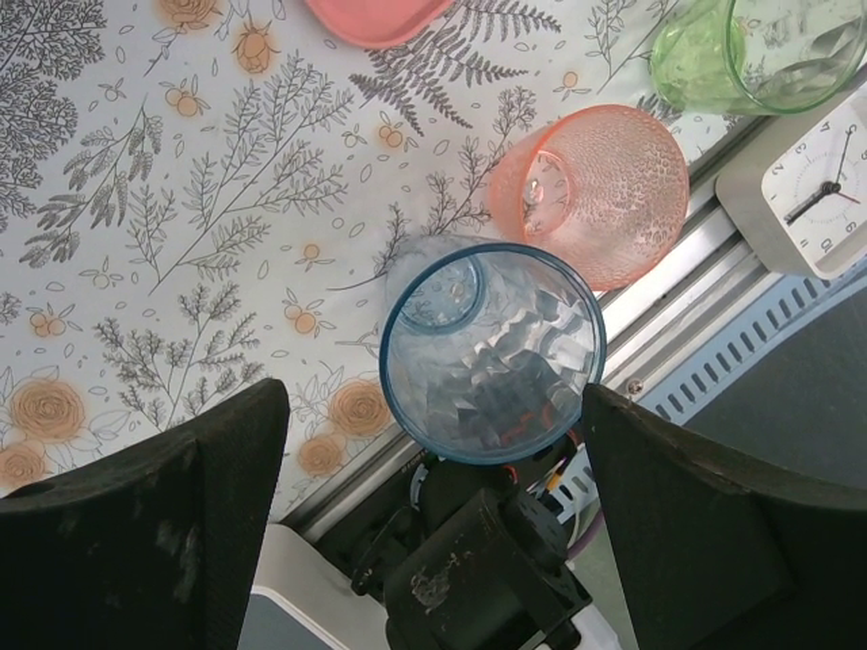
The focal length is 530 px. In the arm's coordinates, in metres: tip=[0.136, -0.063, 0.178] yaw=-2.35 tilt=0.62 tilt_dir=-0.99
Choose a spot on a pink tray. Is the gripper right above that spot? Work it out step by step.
Pink tray: at (369, 23)
Spot straight below the gripper: (393, 285)
Gap right in the image ≈ -0.010 m
Gap up in the image ≈ 0.137 m
Image right, in the arm's axes = (cos(yaw), sin(yaw)) = (cos(-2.35), sin(-2.35)) = (-0.703, -0.711)
Image up, in the arm's axes = (-sin(yaw), cos(yaw)) = (0.711, -0.703)
Move = gap right × image right + gap up × image up = -0.010 × (-0.703, -0.711) + 0.137 × (0.711, -0.703) = (0.104, -0.089) m
Target = tip + move = (0.136, -0.063) + (0.104, -0.089) = (0.240, -0.152) m
Distance to move = √(0.104² + (-0.089)²) = 0.137 m
Lined up (within 0.02 m)? 0.137 ≥ 0.02, so no
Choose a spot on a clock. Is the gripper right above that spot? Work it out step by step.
Clock: at (793, 188)
Spot straight below the gripper: (393, 285)
Gap right in the image ≈ 0.234 m
Gap up in the image ≈ 0.054 m
Image right, in the arm's axes = (cos(yaw), sin(yaw)) = (cos(-2.35), sin(-2.35)) = (-0.703, -0.711)
Image up, in the arm's axes = (-sin(yaw), cos(yaw)) = (0.711, -0.703)
Move = gap right × image right + gap up × image up = 0.234 × (-0.703, -0.711) + 0.054 × (0.711, -0.703) = (-0.126, -0.204) m
Target = tip + move = (0.136, -0.063) + (-0.126, -0.204) = (0.010, -0.267) m
Distance to move = √((-0.126)² + (-0.204)²) = 0.240 m
Lined up (within 0.02 m)? 0.240 ≥ 0.02, so no
